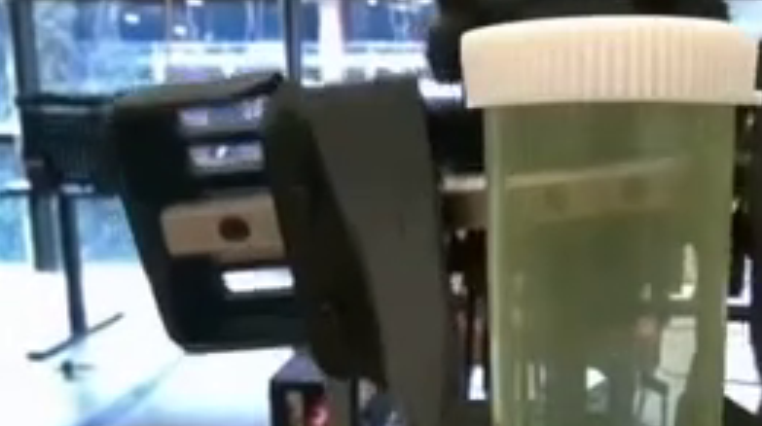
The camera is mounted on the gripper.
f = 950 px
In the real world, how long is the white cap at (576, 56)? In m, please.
Approximately 0.027 metres
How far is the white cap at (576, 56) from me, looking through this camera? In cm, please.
Approximately 8.1 centimetres
